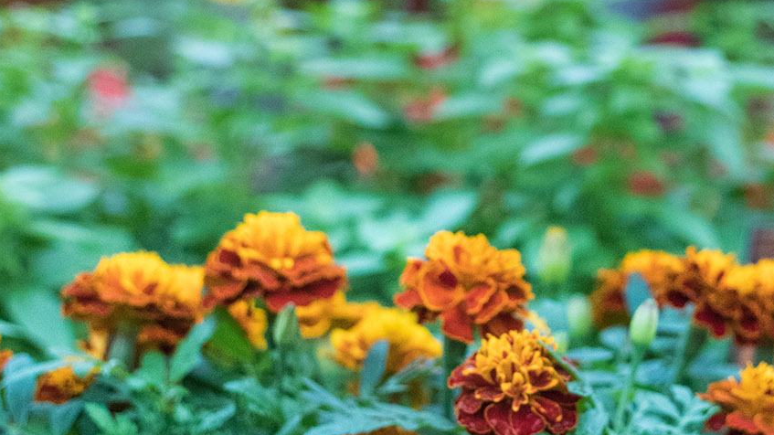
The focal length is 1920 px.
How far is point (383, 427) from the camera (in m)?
0.642
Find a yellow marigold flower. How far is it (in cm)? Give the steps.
Location: (137, 300)
Endpoints: (61, 293), (201, 304)
Apparent size = sqrt((201 - 61)^2 + (304 - 293)^2) = 140 px
True size ≈ 5.1 cm
Distance = focal length * true size / apparent size = 1920 * 5.1 / 140 = 69.9 cm
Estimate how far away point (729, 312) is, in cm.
68.5
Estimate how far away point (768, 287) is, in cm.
68.5
